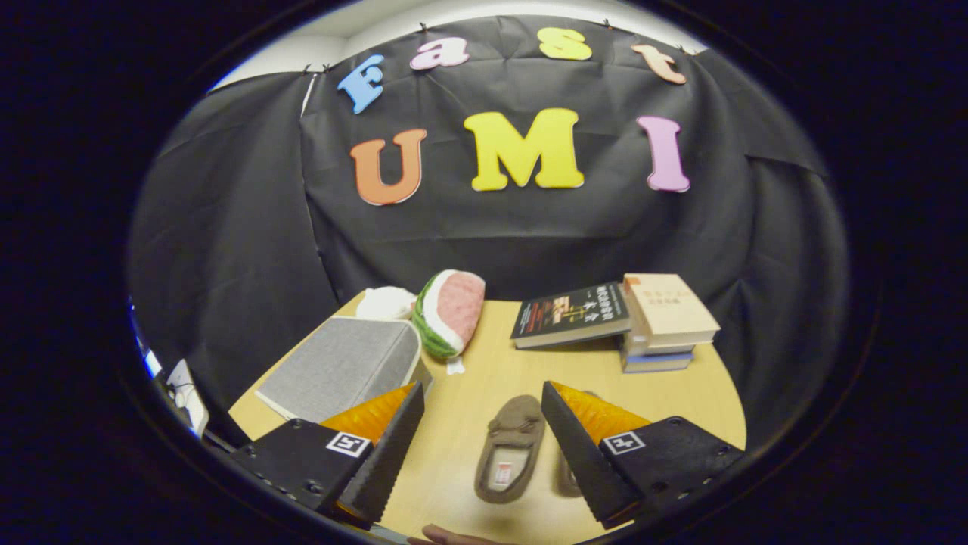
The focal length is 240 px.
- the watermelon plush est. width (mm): 144
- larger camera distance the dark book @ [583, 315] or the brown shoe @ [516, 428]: dark book
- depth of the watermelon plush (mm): 525
